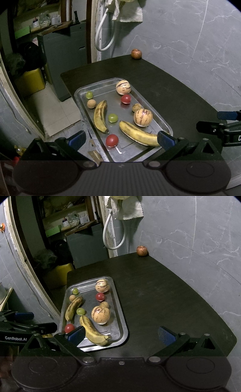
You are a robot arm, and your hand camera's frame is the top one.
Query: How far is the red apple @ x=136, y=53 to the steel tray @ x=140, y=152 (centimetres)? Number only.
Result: 53.8
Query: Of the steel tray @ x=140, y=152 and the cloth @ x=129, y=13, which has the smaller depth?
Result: steel tray
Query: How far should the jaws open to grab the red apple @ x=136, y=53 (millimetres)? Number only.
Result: 65
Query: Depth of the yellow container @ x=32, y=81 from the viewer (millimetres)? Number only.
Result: 1210
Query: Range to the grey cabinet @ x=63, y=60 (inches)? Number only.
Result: 38.8
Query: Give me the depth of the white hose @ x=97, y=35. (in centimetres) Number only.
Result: 57.3
